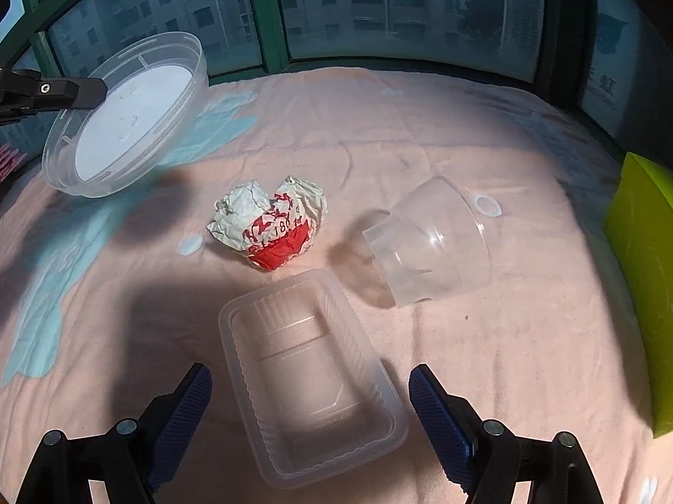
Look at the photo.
<question>open gripper how much for the ribbed tray (cm)?</question>
<answer>To fit around the ribbed tray, the fingers should spread 7.3 centimetres.</answer>
<question>Estimate depth: the ribbed tray. Answer in cm.</question>
<answer>The scene depth at the ribbed tray is 13.5 centimetres.</answer>
